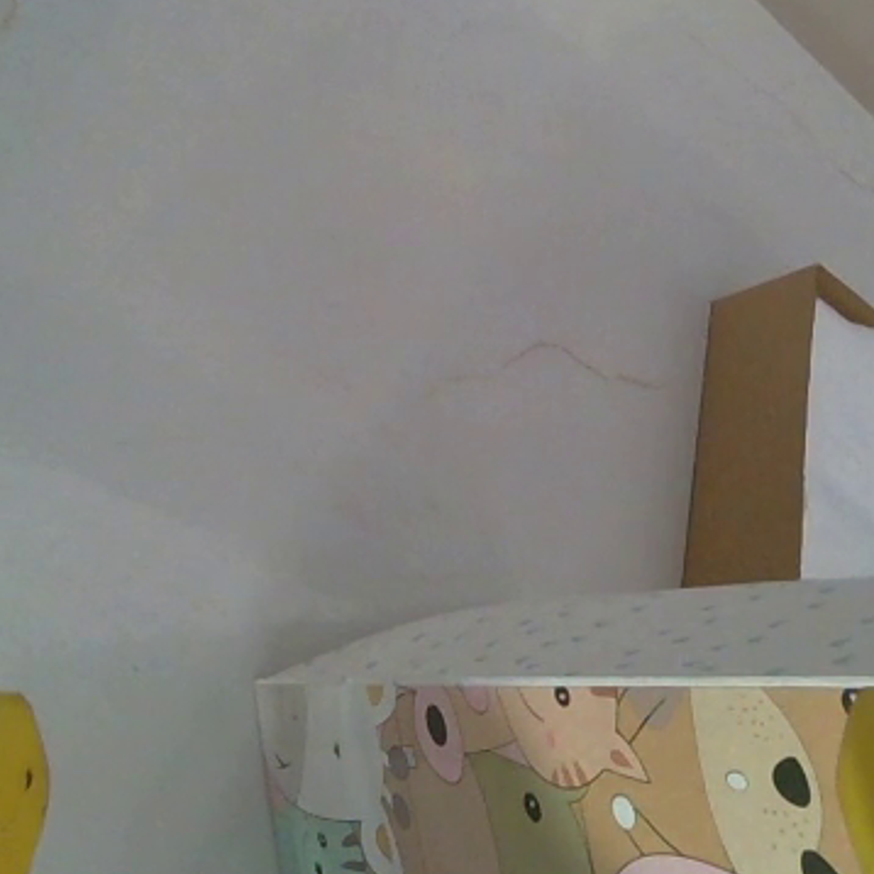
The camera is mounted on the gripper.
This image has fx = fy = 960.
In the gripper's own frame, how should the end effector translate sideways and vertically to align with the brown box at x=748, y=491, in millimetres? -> right by 128 mm and down by 139 mm
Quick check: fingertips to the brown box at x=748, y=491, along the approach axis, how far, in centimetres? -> about 26.6 cm
